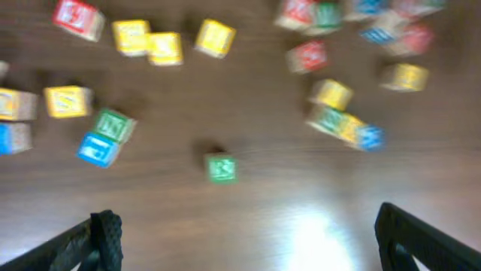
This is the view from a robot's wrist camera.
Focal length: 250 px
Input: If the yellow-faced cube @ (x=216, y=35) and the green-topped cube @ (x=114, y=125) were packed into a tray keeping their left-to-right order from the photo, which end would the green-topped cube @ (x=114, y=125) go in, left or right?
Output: left
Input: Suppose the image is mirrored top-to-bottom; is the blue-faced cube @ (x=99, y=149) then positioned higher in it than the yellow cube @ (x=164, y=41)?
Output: yes
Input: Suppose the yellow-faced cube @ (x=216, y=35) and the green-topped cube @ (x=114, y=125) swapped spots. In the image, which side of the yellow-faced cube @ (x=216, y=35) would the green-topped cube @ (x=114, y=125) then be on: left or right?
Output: right
